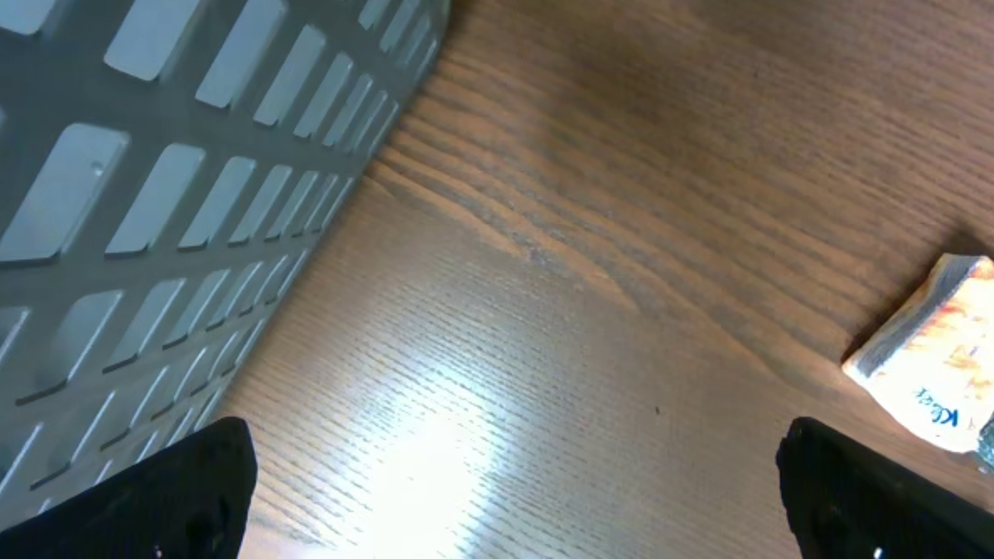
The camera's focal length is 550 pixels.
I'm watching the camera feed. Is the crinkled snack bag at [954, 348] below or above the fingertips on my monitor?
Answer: above
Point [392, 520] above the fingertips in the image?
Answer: no
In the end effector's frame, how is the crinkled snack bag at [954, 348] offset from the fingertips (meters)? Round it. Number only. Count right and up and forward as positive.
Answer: [+0.19, -0.07, +0.12]
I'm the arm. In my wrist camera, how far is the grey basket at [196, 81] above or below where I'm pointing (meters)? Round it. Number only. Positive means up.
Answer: +0.06
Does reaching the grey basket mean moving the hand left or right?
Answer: left
